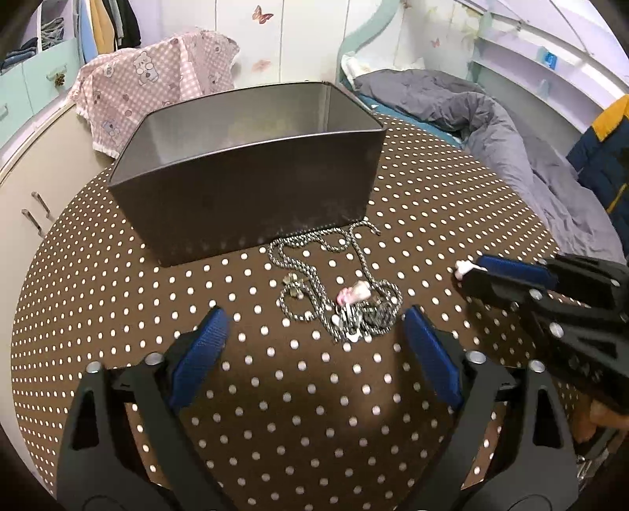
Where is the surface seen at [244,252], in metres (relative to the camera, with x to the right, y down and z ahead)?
(-0.042, 0.006, 0.141)

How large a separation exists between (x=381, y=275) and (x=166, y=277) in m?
0.129

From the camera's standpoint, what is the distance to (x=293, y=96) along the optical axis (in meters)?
0.161

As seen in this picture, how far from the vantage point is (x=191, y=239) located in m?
0.121

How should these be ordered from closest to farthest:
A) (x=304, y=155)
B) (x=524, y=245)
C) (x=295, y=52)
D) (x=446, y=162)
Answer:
(x=304, y=155)
(x=524, y=245)
(x=446, y=162)
(x=295, y=52)

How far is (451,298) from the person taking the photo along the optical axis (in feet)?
0.422

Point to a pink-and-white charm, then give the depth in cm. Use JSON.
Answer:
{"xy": [354, 295], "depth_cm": 11.9}

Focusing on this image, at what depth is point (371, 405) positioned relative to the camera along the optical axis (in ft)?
0.305

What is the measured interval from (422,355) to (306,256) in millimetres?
85

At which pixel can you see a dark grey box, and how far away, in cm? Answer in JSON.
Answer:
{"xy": [244, 189], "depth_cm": 10.8}

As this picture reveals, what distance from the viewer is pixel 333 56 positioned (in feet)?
3.987

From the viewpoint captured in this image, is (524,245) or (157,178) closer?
(157,178)

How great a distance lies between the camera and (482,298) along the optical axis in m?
0.113

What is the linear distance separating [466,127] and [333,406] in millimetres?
1157

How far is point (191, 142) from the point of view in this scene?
0.527 ft

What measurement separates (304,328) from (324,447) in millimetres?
62

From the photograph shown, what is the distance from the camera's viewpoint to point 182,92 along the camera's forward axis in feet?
1.988

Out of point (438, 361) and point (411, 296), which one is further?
point (411, 296)

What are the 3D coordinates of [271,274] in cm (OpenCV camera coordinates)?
(-2.5, 1.7, 13.4)

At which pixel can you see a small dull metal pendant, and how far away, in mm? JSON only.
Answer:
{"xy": [292, 279], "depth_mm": 132}
